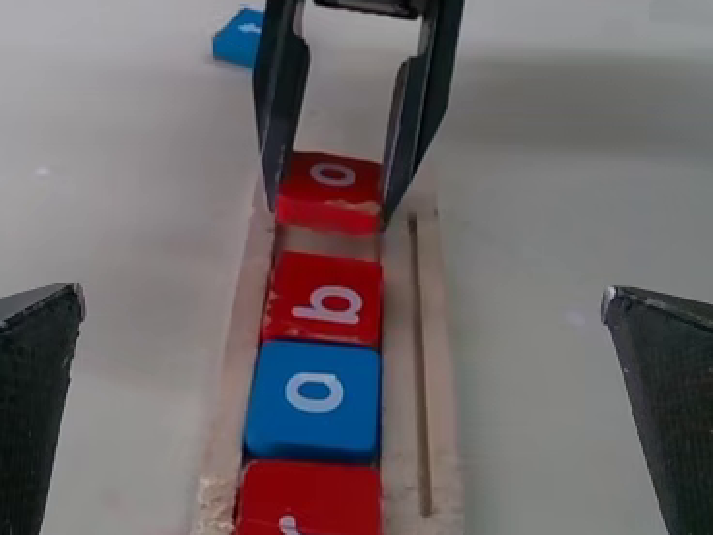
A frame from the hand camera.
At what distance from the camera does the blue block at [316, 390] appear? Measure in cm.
roughly 18.6 cm
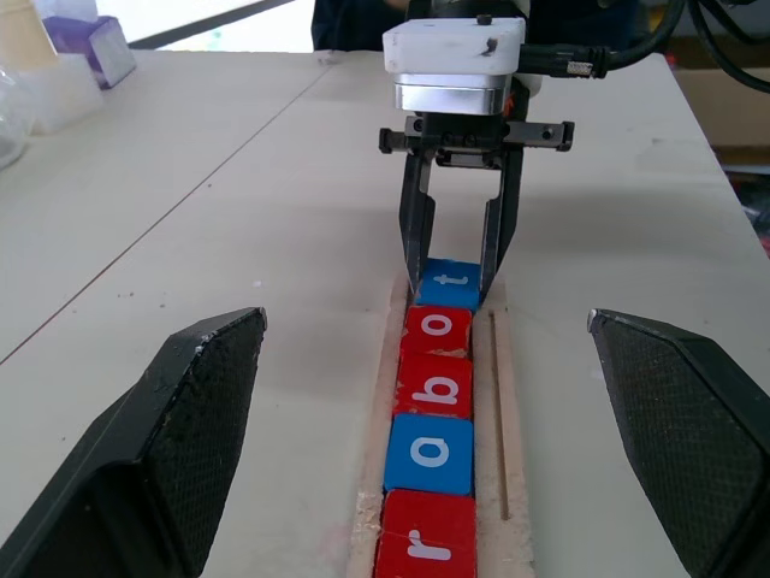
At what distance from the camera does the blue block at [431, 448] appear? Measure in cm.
roughly 17.5 cm
